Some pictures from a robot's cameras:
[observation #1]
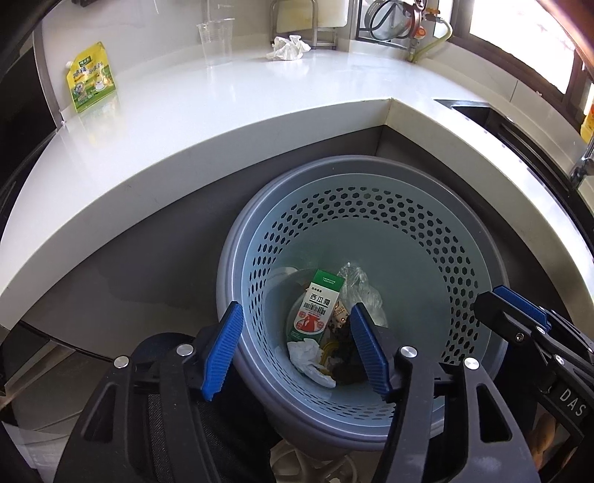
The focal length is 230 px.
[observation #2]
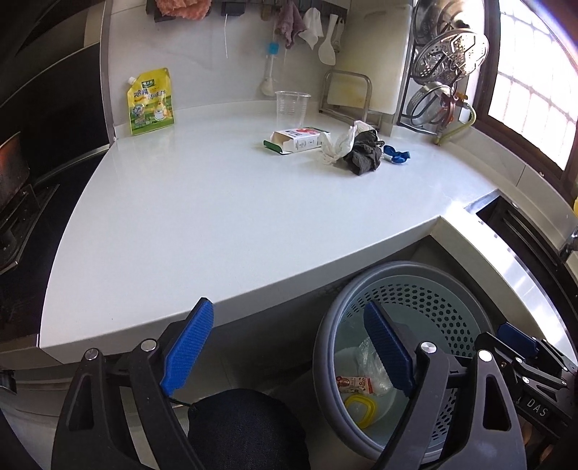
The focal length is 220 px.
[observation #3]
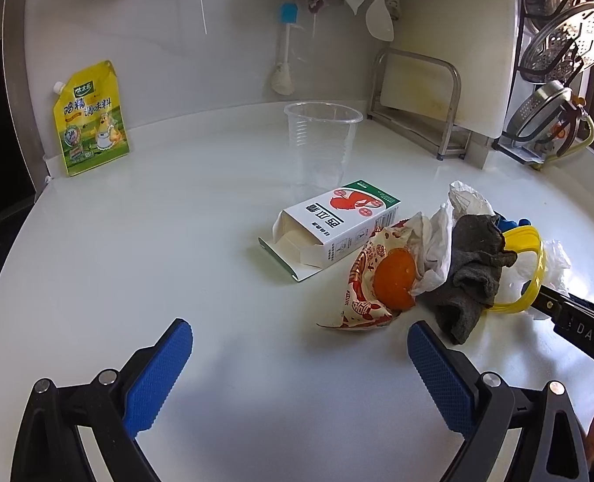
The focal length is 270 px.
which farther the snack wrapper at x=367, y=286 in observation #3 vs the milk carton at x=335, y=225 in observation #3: milk carton
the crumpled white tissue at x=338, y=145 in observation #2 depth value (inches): 11.8
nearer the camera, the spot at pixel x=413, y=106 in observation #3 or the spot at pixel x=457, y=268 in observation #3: spot at pixel x=457, y=268 in observation #3
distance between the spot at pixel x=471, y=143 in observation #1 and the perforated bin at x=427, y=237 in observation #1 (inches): 5.3
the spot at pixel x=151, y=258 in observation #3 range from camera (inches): 8.1
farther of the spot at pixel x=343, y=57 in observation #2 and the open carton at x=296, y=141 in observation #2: spot at pixel x=343, y=57 in observation #2
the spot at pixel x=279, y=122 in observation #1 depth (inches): 6.0
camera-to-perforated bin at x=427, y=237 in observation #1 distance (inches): 10.0
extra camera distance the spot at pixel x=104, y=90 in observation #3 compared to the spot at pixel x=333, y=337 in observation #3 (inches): 5.5
